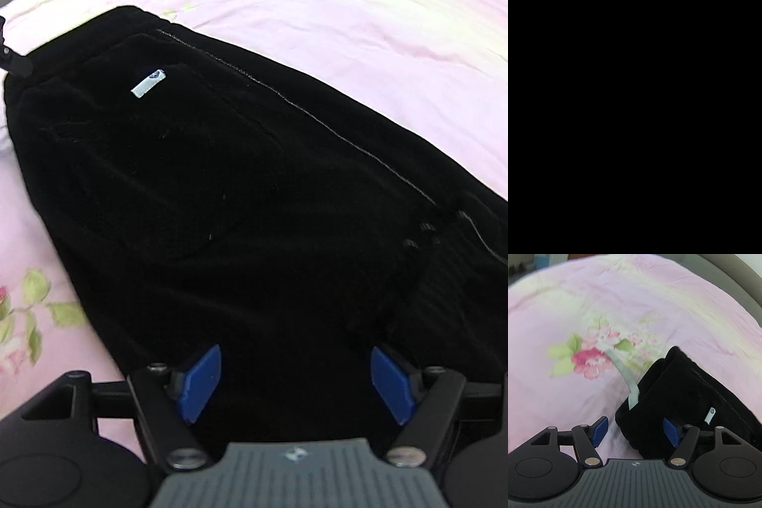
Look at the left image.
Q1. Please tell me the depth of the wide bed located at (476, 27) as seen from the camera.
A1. Approx. 483 mm

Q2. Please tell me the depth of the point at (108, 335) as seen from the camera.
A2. Approx. 201 mm

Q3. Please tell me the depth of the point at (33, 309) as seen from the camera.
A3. Approx. 230 mm

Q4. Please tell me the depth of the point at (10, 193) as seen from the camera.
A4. Approx. 280 mm

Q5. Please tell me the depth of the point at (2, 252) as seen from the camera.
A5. Approx. 251 mm

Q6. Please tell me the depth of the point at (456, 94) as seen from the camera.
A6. Approx. 380 mm

